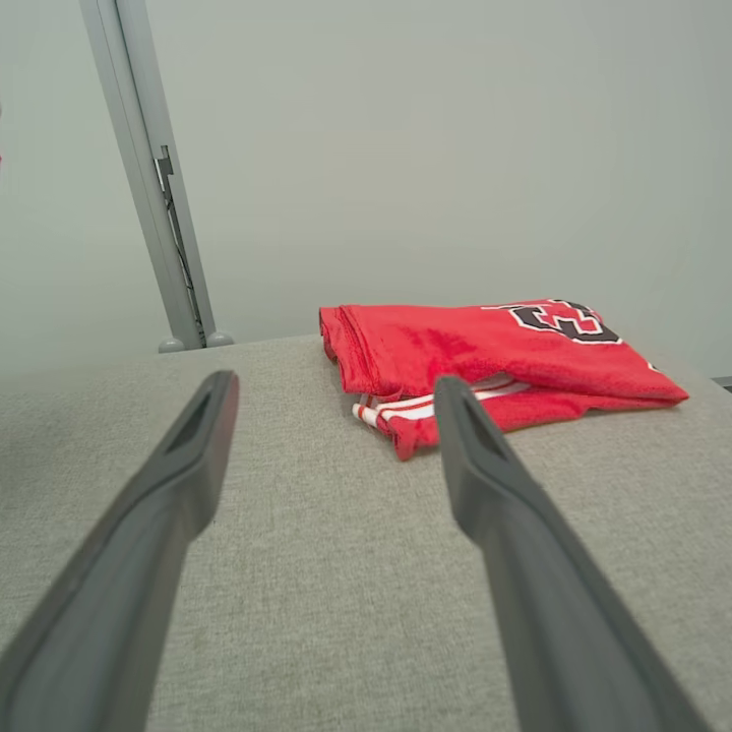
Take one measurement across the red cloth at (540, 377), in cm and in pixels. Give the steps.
Actual size ~ 20.6 cm
Opposite edges: (342, 383), (663, 374)
Size in the image = sqrt((663 - 342)**2 + (383 - 374)**2) = 321 px
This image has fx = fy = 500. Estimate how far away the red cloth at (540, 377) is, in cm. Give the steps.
Depth = focal length * actual size / size in the image = 500 * 20.6 / 321 = 32.1 cm
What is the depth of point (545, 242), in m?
0.694
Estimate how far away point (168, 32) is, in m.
0.538
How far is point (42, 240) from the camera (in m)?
0.636
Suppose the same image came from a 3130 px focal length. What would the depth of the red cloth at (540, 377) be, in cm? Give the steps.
Depth = focal length * actual size / size in the image = 3130 * 20.6 / 321 = 200.9 cm
